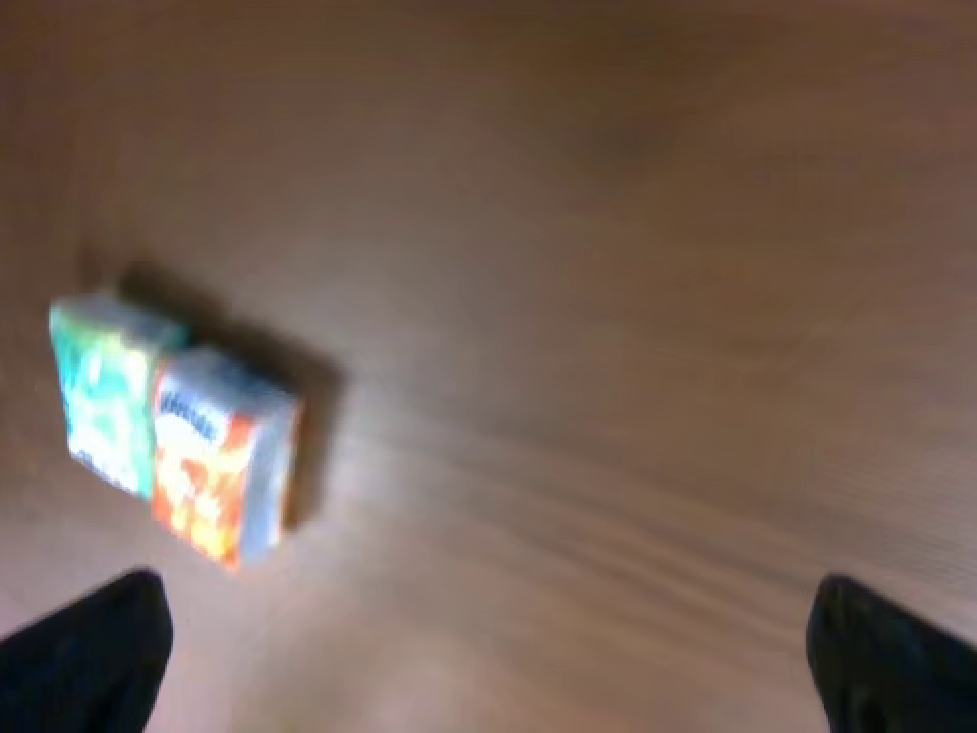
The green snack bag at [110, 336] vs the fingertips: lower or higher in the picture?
higher
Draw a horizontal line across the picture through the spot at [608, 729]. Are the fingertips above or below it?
above
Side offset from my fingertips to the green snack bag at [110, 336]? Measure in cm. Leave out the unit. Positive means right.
-14
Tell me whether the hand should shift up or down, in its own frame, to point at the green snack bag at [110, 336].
down
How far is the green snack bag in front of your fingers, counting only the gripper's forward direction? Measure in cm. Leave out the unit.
16
